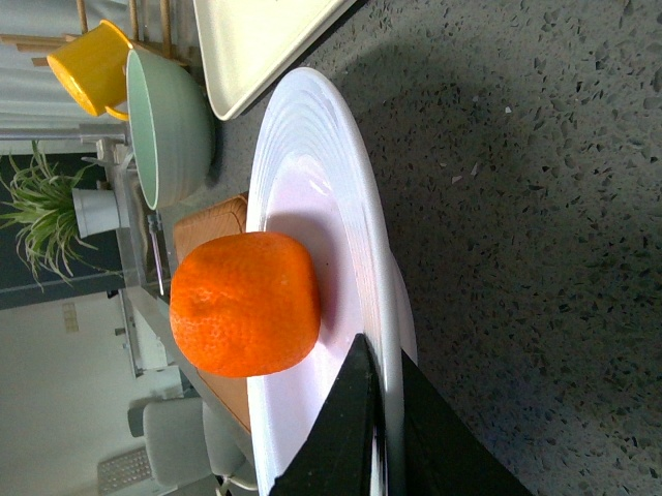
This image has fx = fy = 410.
* **which nearer the orange at 245,304 or pixel 462,431:** pixel 462,431
* **pixel 73,220 distance from lens (millimeters):** 1490
* **distance from camera to pixel 259,254 (millimeters):** 170
* **depth at pixel 638,398 (millimeters):** 101
* **estimated depth of pixel 88,82 (millimeters):** 398
